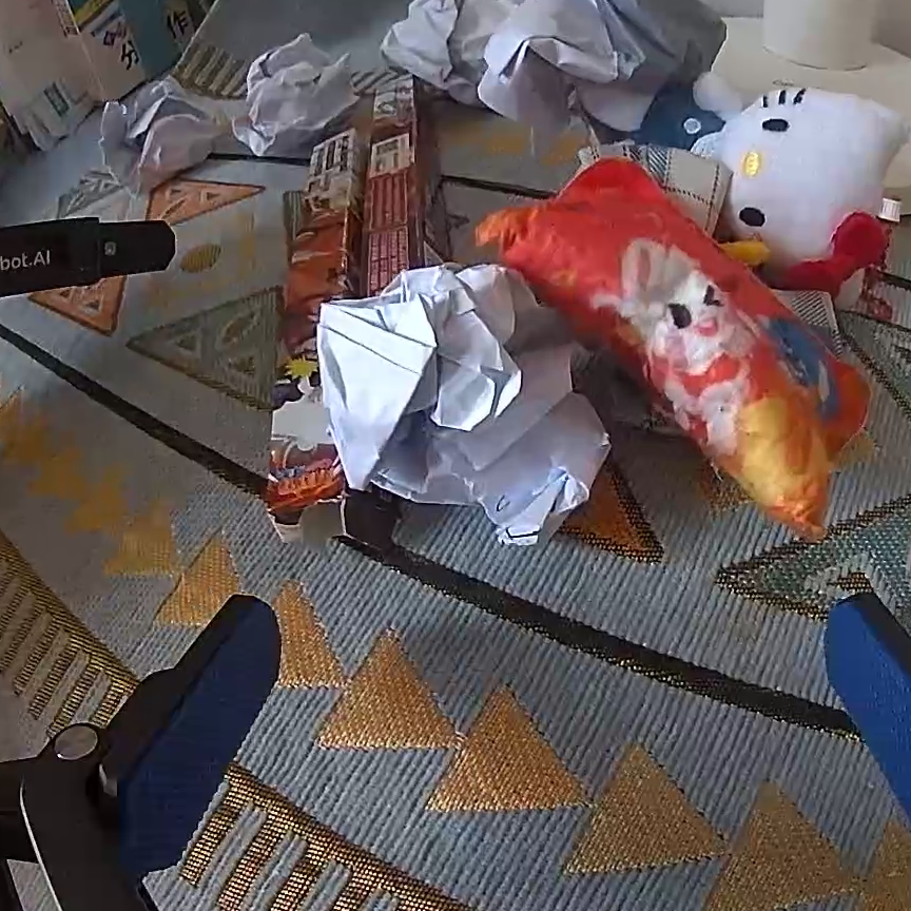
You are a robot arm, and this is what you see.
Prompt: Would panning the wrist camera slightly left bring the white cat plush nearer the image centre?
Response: no

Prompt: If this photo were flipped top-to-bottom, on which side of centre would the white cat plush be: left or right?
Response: right

